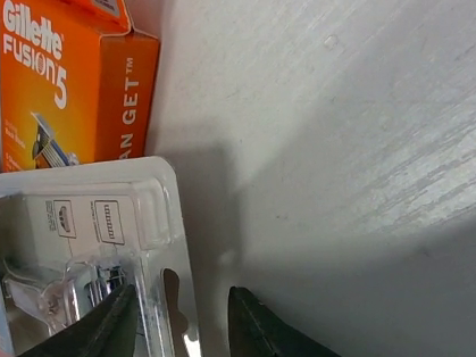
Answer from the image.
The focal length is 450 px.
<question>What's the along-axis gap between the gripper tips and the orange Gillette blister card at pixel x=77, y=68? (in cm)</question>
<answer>~7.0 centimeters</answer>
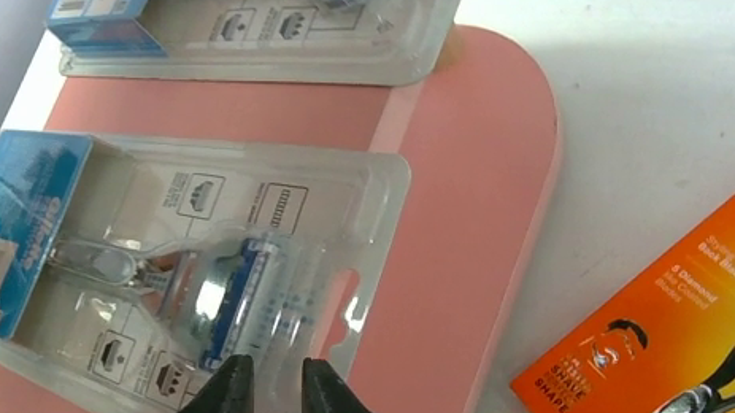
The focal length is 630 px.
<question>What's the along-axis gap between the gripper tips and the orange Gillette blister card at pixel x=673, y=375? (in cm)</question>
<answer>~6.1 centimeters</answer>
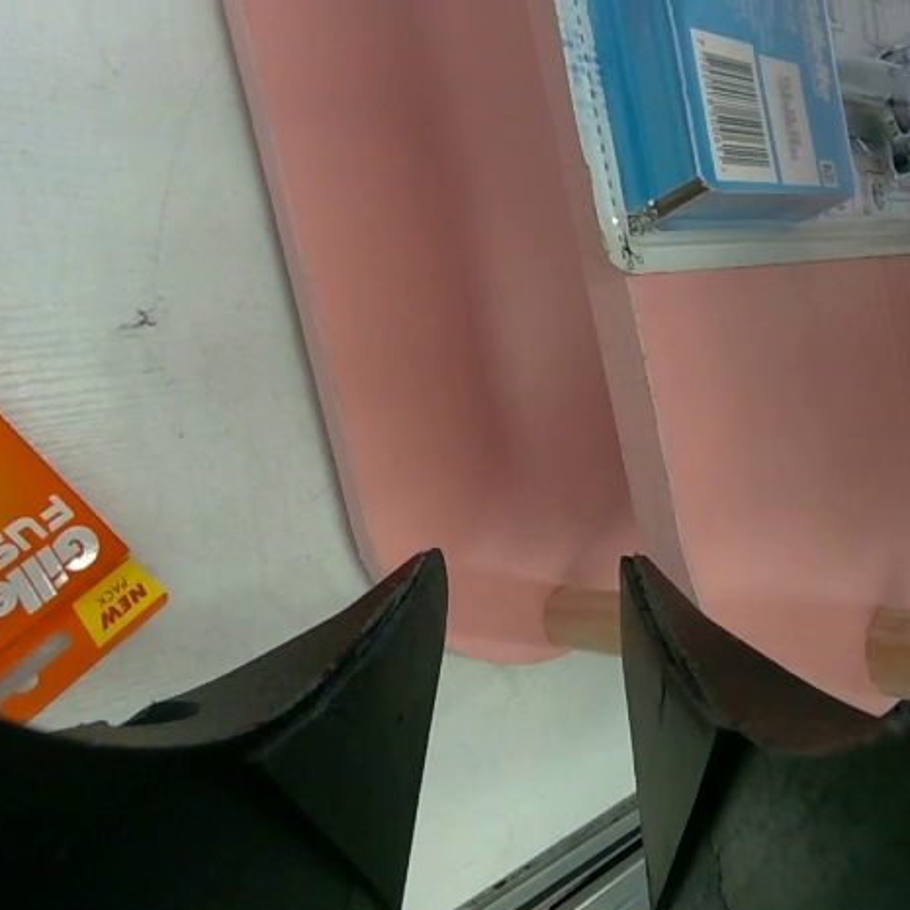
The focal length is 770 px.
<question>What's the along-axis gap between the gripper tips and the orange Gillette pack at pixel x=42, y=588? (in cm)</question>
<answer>~4.4 centimeters</answer>
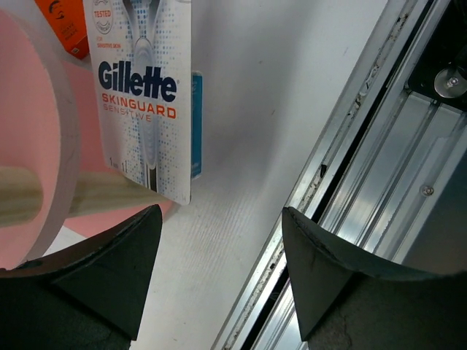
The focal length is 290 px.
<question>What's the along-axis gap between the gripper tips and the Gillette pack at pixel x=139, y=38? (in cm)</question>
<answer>~7.9 centimeters</answer>
